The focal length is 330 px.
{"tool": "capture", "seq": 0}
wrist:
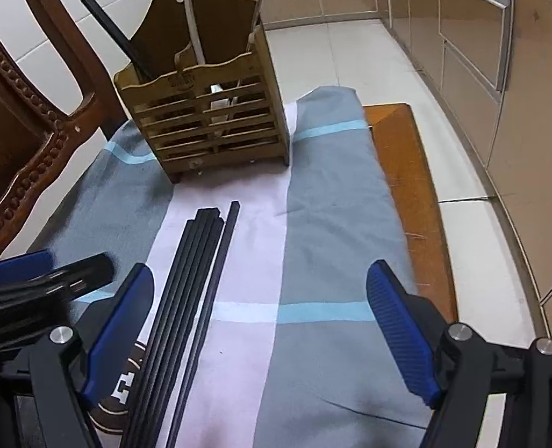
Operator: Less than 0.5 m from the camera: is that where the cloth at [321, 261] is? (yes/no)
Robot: Yes.
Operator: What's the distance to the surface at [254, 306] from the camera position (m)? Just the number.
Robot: 0.238
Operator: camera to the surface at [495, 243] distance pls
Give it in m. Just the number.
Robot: 0.678
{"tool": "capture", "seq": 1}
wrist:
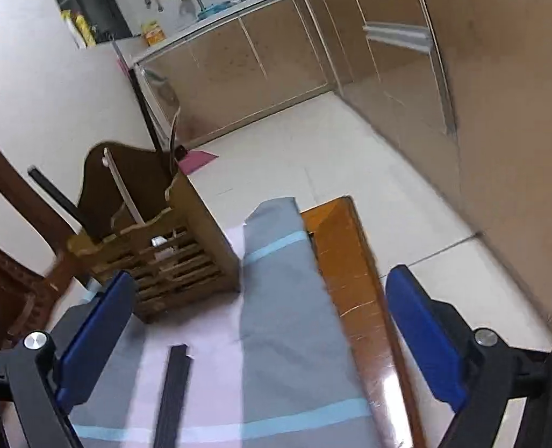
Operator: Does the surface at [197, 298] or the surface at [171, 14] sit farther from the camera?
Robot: surface at [171, 14]
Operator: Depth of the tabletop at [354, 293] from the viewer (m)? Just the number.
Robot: 0.299
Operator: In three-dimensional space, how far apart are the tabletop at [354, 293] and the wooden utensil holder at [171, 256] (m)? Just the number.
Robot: 0.182
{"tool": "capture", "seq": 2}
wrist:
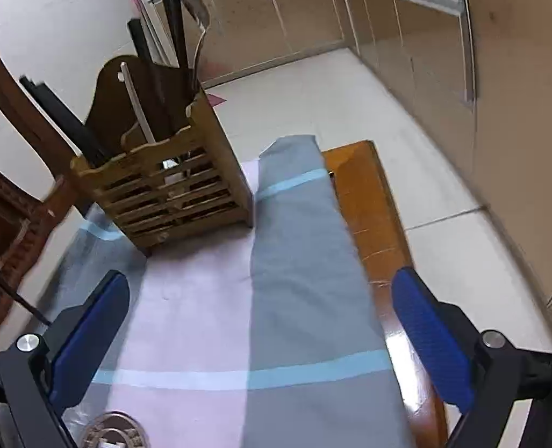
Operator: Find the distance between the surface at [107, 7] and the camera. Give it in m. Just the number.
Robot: 1.201
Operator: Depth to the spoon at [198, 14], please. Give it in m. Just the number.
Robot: 0.254
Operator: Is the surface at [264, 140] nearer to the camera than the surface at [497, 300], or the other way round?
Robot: surface at [497, 300]
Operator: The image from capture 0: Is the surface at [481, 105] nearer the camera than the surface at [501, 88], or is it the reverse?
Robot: surface at [501, 88]
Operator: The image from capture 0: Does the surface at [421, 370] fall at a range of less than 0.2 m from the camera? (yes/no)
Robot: Yes.
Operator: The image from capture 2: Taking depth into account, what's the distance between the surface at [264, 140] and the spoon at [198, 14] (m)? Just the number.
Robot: 1.136
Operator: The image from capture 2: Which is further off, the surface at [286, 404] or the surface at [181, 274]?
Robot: surface at [181, 274]
